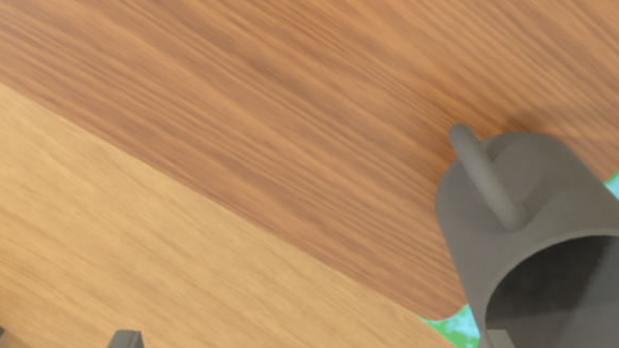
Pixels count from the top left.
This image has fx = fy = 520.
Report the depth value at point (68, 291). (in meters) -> 1.172
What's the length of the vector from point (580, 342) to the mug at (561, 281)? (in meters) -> 0.038
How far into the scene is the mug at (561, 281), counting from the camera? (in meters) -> 0.268
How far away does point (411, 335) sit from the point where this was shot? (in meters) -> 1.237
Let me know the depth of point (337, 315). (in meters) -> 1.205
